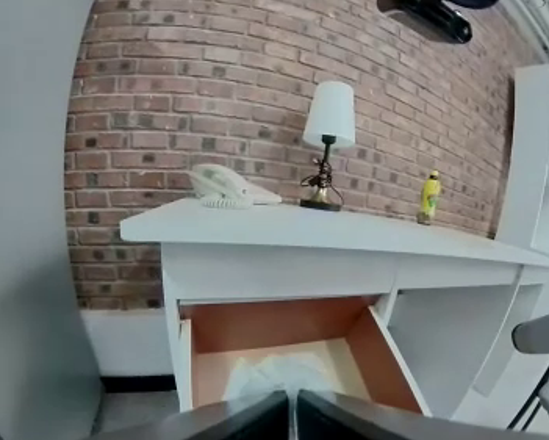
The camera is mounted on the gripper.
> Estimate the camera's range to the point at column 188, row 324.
27 centimetres
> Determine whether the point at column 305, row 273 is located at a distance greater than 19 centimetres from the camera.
yes
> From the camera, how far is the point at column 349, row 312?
34 centimetres
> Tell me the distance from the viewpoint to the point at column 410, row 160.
97 centimetres
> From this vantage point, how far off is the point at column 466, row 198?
112 centimetres
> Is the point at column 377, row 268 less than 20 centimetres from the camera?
no
